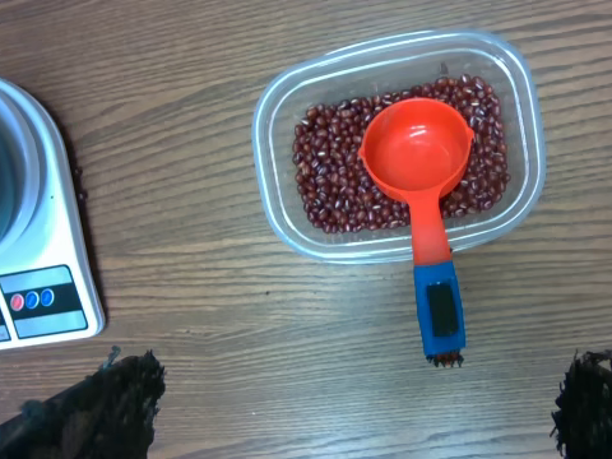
Operator: the red scoop at <416, 145> less than 36cm from the end effector fingertips
Reply YES or NO.
Robot: YES
